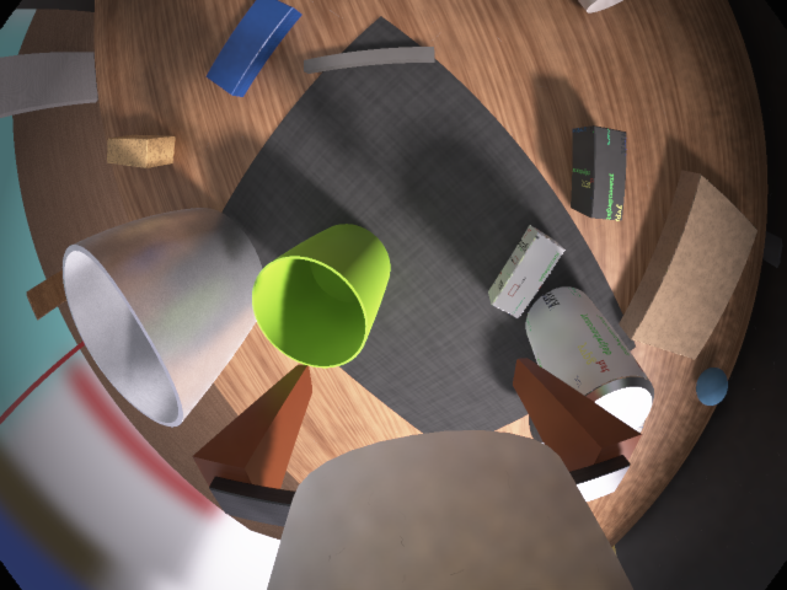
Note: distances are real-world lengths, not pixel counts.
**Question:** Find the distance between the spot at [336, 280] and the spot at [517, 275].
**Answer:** around 6 inches

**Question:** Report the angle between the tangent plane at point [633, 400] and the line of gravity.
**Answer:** around 90 degrees

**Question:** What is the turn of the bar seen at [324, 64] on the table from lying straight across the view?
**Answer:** around 1 degree

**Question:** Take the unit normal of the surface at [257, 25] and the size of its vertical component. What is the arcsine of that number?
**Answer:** around 90 degrees

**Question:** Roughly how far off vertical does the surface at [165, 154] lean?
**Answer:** around 0 degrees

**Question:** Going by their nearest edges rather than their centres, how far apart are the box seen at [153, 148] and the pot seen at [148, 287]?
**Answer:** around 2 inches

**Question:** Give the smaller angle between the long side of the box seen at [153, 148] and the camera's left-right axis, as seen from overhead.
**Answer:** around 15 degrees

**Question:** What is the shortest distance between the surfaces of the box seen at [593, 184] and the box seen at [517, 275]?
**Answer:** around 1 inch

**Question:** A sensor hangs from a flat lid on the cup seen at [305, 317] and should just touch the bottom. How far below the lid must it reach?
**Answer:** around 3 inches

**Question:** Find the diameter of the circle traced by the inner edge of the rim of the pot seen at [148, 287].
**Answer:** around 6 inches

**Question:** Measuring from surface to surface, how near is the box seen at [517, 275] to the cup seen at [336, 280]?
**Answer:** around 3 inches

